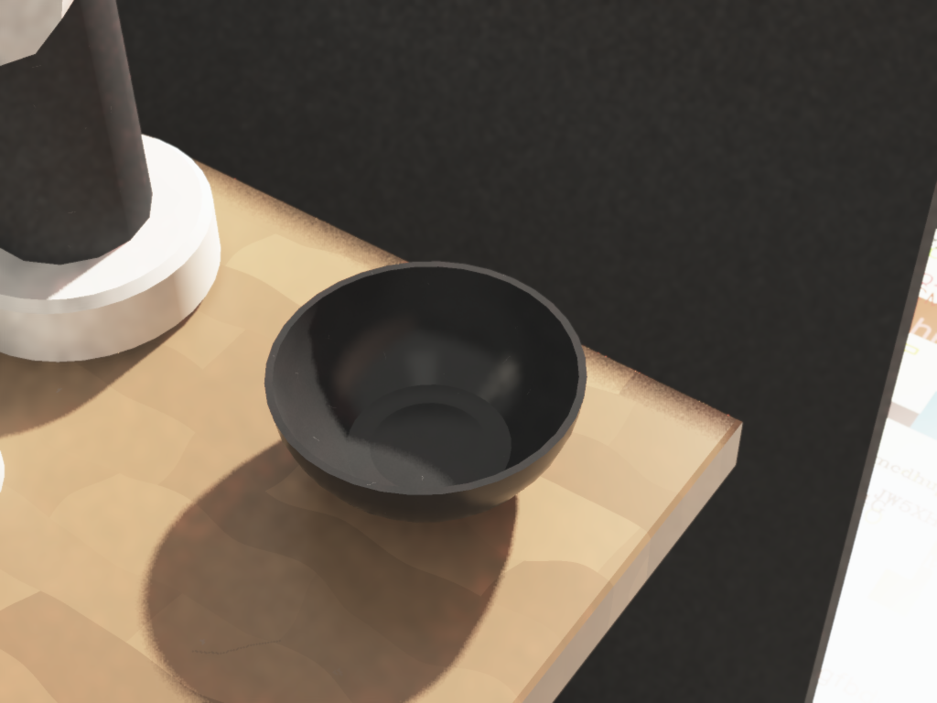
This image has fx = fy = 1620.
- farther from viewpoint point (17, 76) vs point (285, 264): point (285, 264)
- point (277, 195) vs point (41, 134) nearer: point (41, 134)
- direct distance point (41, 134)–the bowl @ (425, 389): 18 centimeters
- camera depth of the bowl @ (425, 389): 65 centimeters
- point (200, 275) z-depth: 68 centimeters
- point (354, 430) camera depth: 63 centimeters
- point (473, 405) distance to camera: 64 centimeters
